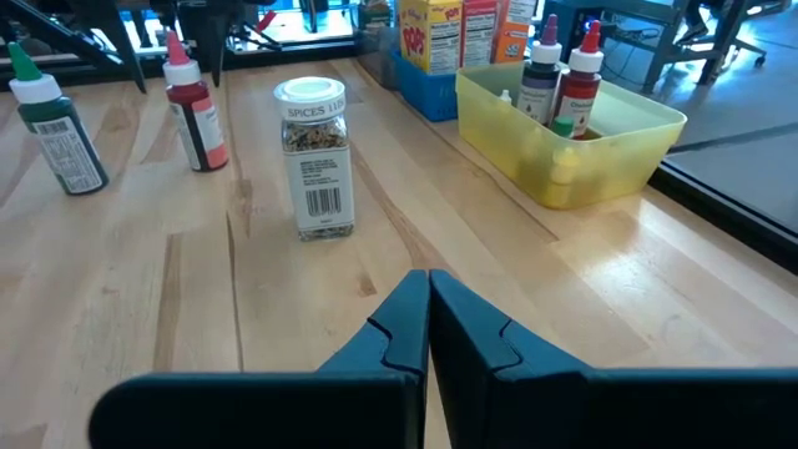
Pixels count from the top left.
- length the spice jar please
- ~4.3 inches.
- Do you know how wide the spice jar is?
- ~1.6 inches.
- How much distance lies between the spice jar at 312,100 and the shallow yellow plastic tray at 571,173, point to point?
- ~7.8 inches.
